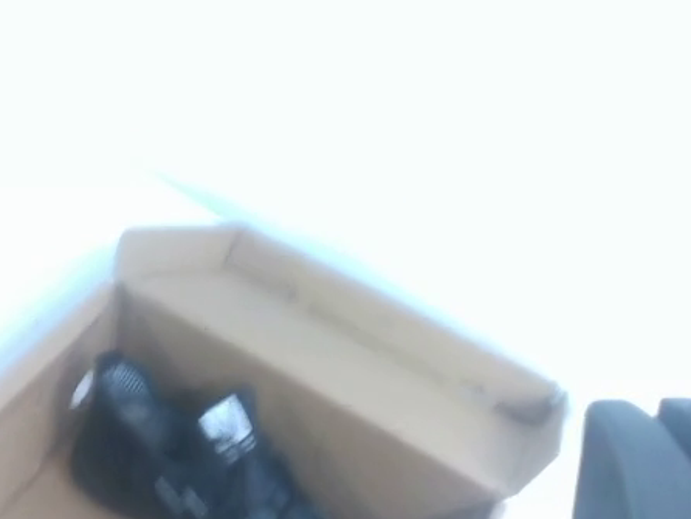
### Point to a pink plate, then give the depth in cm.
no pink plate in this image

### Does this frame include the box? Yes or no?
yes

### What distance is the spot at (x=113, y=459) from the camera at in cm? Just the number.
65.6

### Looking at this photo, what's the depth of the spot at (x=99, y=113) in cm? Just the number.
97.5

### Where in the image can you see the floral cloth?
floral cloth not found

